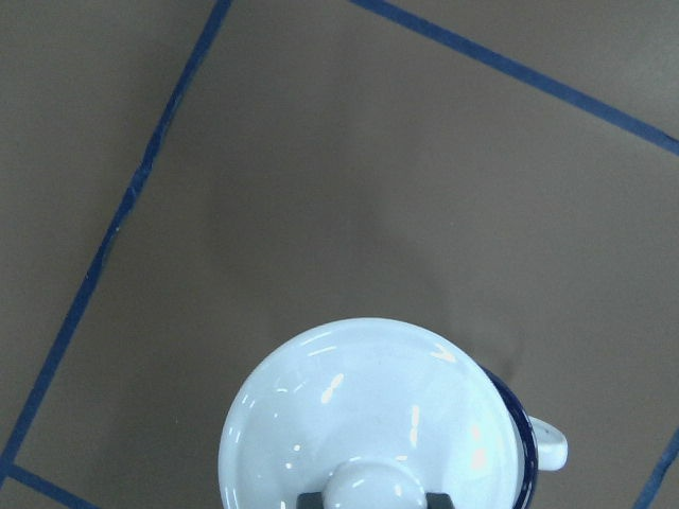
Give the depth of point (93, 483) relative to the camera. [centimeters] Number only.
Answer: 33.6
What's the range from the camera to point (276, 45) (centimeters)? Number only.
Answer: 32.0
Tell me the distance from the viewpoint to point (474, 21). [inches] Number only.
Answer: 12.3
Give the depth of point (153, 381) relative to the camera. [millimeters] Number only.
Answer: 332
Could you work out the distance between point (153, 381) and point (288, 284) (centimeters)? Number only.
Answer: 11.2
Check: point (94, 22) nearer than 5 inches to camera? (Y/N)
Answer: N.
